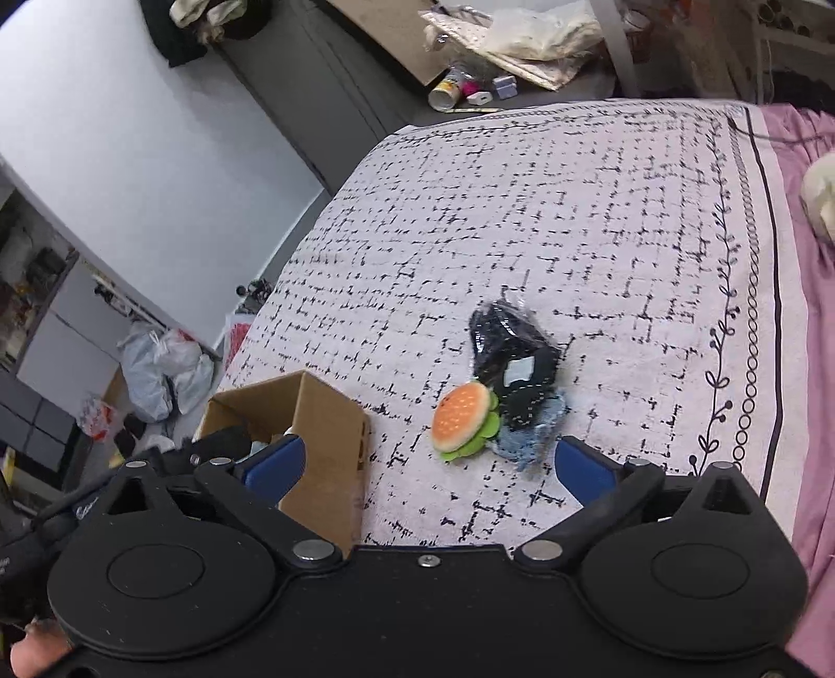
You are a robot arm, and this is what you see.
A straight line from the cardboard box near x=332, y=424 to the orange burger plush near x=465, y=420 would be 0.111 m long.
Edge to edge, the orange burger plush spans 0.059 m.
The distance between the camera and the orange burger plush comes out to 0.272 m.
